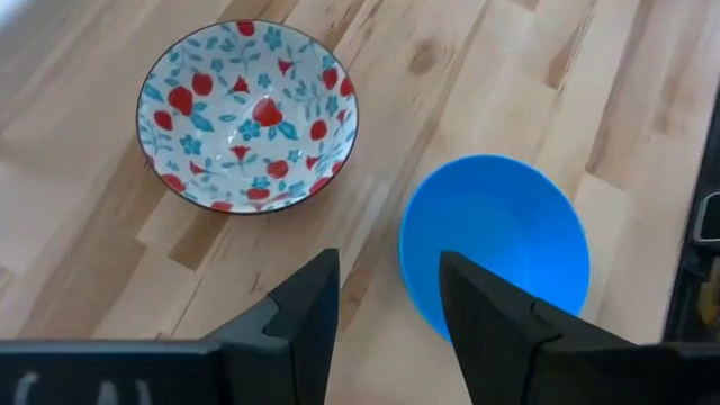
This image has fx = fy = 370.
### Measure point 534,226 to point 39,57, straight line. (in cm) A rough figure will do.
36 cm

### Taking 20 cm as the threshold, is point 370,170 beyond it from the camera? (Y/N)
Y

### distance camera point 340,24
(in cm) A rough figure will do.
29 cm

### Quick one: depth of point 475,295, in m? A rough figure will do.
0.08 m

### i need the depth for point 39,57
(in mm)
250 mm

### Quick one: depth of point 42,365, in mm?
34 mm

